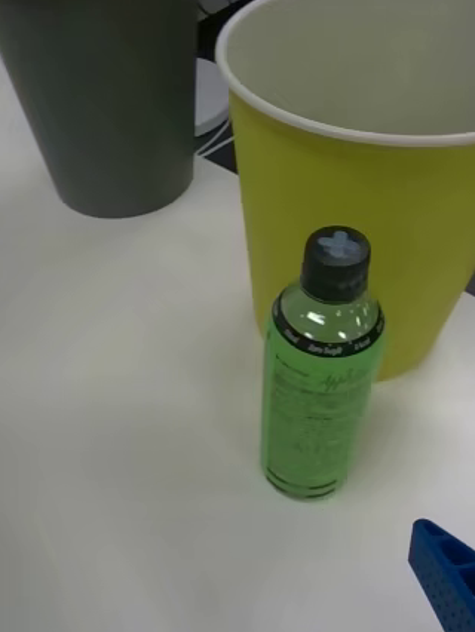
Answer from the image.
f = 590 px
Out of the plastic bottle @ <322, 370> and the gray bin @ <100, 73>, closest to the camera is the plastic bottle.
Along the camera's viewing axis, the yellow cup @ <383, 162> is 30.0 cm out.
Measured in 3D, the distance from the gray bin @ <100, 73> to the plastic bottle @ <322, 370> is 34.2 cm.
The estimated distance from the spot at <354, 534> to the yellow cup @ <383, 162> is 23.6 cm.
The range from the camera to the spot at <440, 187> is 31.3 cm.
The distance from the camera to the spot at <354, 534> is 38.3 cm.
Along the camera's viewing axis, the spot at <6, 263> is 57.7 cm out.
